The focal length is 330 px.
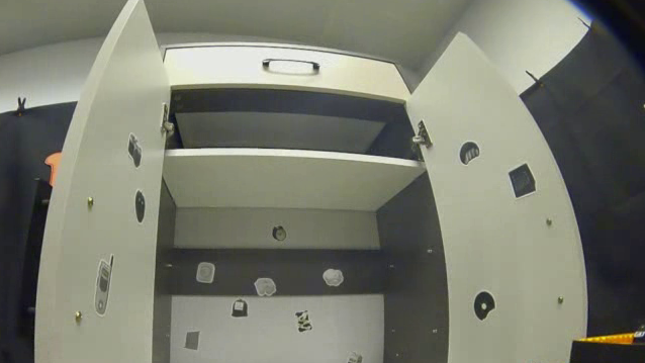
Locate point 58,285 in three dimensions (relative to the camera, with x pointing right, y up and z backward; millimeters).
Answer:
(-155, -64, -134)

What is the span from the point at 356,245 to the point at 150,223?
526mm

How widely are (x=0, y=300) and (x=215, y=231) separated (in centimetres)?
73.5

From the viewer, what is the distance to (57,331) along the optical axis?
12.0 centimetres

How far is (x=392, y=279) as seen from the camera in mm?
711

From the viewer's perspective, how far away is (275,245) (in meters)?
0.727

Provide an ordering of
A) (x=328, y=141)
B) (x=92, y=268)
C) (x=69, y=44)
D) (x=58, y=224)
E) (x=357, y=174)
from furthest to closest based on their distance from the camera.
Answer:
1. (x=69, y=44)
2. (x=328, y=141)
3. (x=357, y=174)
4. (x=92, y=268)
5. (x=58, y=224)

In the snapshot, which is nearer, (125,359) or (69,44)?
(125,359)

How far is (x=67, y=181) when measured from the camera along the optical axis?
0.560 ft

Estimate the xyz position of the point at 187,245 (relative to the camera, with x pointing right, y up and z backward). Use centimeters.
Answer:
(-30.1, -15.9, -66.5)

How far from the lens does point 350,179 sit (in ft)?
2.212

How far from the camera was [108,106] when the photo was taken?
25.3cm

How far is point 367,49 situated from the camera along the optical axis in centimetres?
238.4

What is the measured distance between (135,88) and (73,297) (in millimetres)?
305

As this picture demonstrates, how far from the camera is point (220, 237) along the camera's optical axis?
0.699 m

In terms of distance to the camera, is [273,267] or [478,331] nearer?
[478,331]

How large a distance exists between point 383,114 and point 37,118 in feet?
3.967

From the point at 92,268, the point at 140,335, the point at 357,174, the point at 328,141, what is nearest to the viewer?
the point at 92,268

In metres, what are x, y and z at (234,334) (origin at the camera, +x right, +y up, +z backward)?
(-0.174, -0.364, -0.591)

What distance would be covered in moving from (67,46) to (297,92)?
218.6cm

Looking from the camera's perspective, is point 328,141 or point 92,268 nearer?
point 92,268

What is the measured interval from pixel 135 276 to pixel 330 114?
585mm

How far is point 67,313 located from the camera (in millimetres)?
138
